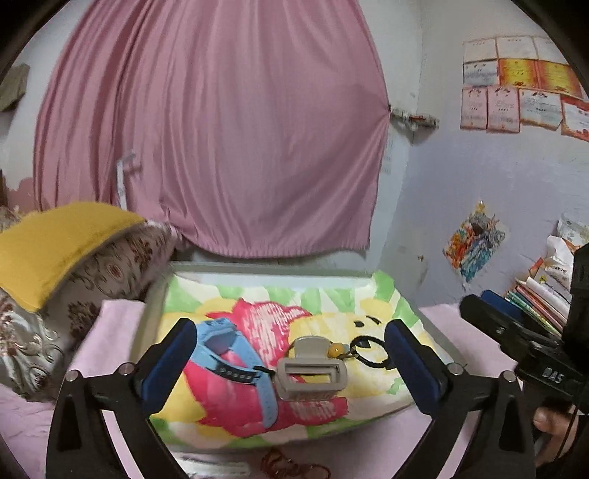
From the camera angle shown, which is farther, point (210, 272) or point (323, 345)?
point (210, 272)

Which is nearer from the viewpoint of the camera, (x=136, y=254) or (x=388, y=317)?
(x=388, y=317)

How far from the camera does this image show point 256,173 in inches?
45.98

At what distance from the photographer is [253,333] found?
0.248 meters

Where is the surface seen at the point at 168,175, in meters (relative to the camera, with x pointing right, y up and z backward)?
(-0.686, 0.451, -1.070)

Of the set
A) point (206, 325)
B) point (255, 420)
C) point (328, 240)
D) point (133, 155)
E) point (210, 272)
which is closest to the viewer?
point (255, 420)

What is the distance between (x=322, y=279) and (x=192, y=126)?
1120mm

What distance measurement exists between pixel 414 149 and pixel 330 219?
31.00 inches

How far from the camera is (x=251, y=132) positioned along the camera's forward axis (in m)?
1.059

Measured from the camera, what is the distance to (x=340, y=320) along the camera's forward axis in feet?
0.980

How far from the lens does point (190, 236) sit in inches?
47.67

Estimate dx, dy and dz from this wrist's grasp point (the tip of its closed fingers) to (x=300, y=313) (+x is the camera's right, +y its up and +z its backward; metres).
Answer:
(0.012, -0.043, -0.171)

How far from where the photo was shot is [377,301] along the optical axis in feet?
1.171

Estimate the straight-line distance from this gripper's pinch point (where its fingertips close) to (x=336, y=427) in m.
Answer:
0.099

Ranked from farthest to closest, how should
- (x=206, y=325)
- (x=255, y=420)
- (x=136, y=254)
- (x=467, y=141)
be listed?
(x=467, y=141) → (x=136, y=254) → (x=206, y=325) → (x=255, y=420)

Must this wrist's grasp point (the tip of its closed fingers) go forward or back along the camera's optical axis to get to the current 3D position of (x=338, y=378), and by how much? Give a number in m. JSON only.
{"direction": "forward", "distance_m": 0.043}

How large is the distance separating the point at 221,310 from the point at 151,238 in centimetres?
69.6

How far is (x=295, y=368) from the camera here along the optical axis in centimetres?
18.4

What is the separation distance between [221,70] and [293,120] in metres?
0.504

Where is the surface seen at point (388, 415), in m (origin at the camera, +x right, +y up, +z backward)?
(0.080, -0.131, -0.141)

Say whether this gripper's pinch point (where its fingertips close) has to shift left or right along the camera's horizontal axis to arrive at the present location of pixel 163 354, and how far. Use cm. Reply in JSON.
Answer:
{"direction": "left", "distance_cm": 4.9}

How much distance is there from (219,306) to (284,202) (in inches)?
41.58

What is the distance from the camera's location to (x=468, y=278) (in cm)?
86.1

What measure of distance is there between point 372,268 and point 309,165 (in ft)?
2.946

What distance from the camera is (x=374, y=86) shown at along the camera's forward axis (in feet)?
3.336

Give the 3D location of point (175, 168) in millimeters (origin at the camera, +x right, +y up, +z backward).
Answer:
(-635, 483, -1063)
